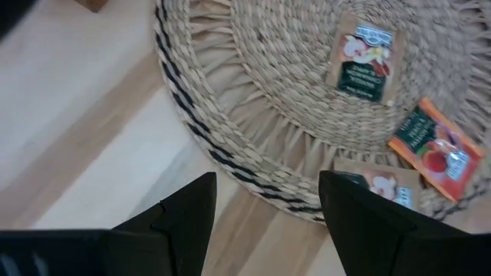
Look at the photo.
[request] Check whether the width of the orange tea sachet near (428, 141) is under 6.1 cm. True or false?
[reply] false
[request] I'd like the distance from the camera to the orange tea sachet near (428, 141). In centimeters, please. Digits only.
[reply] 21.8
